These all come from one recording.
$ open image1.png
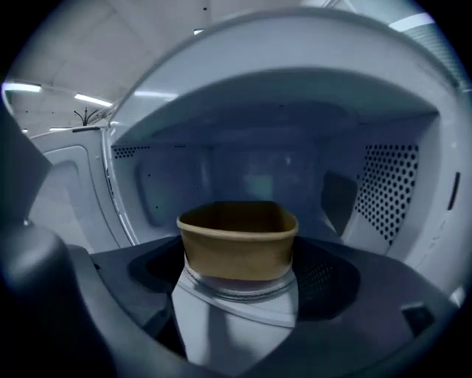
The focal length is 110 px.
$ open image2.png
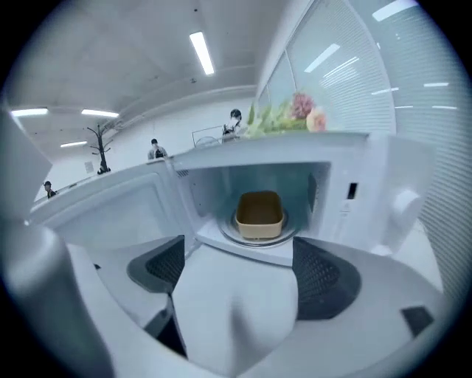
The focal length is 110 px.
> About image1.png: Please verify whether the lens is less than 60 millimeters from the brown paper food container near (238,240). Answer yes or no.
No
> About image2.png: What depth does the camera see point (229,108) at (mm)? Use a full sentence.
The scene depth at point (229,108) is 2764 millimeters.
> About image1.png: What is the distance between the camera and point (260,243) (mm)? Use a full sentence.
From where the picture was taken, point (260,243) is about 81 millimeters away.
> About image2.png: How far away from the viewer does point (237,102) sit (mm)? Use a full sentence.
The camera's distance to point (237,102) comes out to 2694 millimeters.
